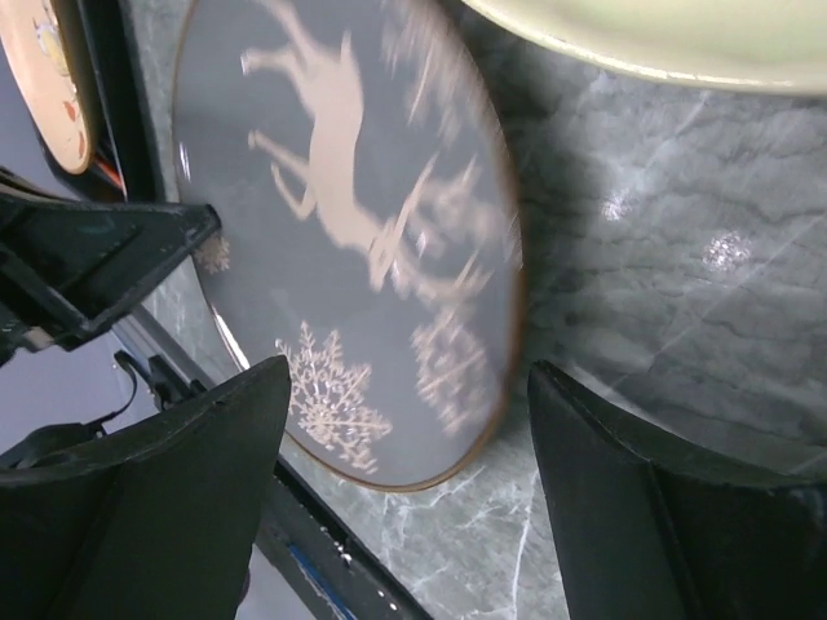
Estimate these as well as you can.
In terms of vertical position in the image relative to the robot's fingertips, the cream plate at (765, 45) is further up.
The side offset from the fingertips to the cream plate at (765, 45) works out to 5.0 cm to the right.
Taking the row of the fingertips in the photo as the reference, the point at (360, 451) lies below it.
